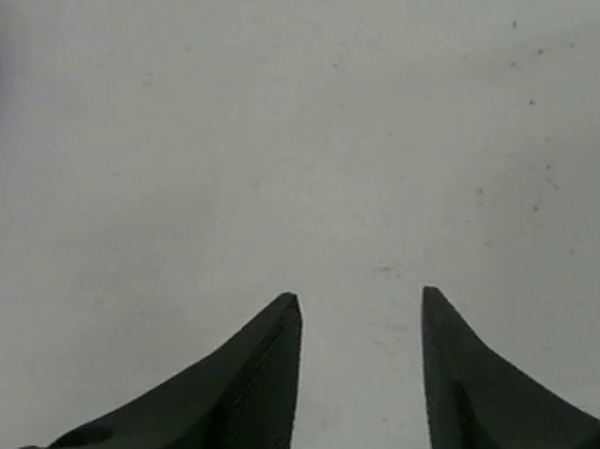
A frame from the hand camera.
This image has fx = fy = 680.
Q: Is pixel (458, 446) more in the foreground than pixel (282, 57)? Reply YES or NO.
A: YES.
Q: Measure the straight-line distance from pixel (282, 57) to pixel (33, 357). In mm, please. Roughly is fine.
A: Around 270 millimetres.
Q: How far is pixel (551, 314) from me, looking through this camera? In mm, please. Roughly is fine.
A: Around 250 millimetres.
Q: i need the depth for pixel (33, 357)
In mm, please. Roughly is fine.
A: Around 484 millimetres.
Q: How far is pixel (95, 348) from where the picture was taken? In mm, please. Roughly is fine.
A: Around 439 millimetres.
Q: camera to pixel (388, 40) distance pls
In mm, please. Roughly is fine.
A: Around 337 millimetres.
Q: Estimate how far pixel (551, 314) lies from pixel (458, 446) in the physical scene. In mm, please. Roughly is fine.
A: Around 200 millimetres.
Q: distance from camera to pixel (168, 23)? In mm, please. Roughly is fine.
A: Around 473 millimetres.
